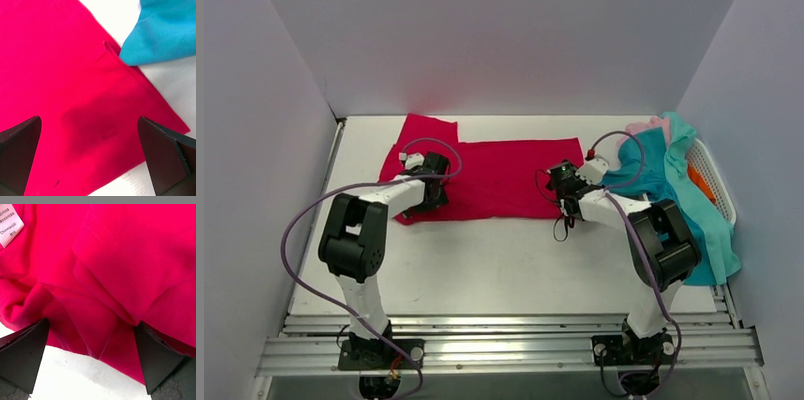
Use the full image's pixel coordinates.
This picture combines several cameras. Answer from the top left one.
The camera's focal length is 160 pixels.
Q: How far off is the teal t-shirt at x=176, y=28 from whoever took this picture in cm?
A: 13.1
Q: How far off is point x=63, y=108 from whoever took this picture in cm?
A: 19.1
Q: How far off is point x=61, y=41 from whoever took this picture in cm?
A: 19.6
